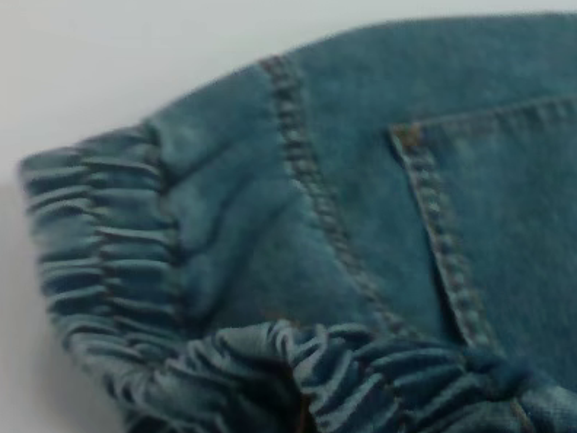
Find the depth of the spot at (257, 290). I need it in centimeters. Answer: 28.0
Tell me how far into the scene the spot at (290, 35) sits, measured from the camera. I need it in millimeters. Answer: 360
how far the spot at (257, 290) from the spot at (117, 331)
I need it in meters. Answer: 0.045
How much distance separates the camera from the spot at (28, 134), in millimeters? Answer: 318
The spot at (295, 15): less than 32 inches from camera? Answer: Yes.
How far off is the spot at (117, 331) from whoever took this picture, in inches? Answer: 10.5
